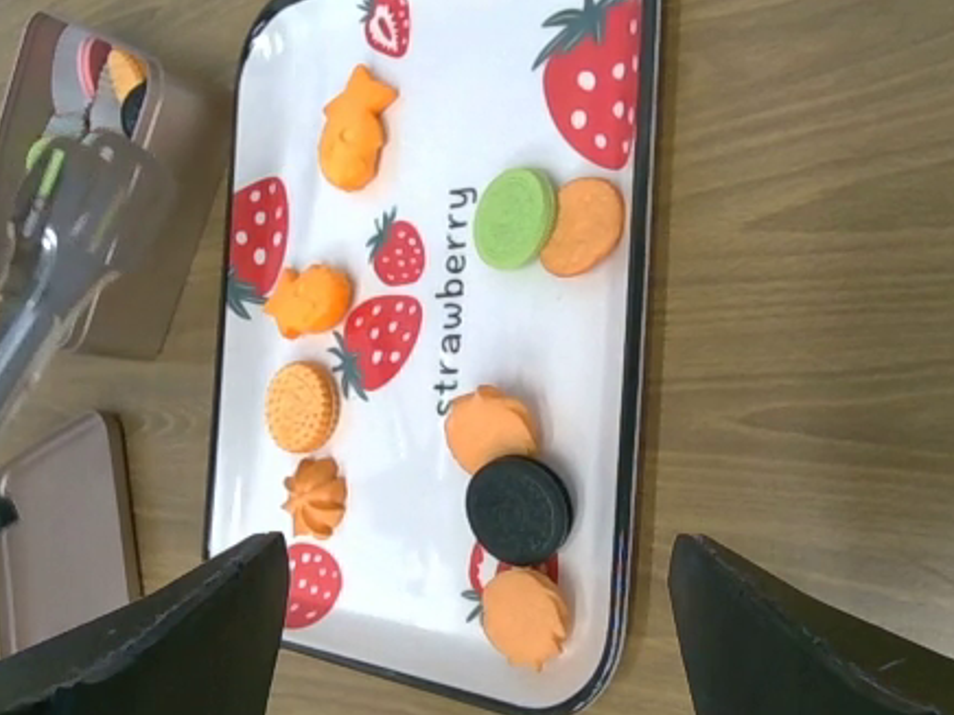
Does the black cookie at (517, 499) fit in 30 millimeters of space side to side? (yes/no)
No

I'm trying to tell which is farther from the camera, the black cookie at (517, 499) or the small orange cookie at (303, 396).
The small orange cookie

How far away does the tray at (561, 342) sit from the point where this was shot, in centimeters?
36.2 centimeters

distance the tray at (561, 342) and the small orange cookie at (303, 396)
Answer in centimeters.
15.2 centimeters

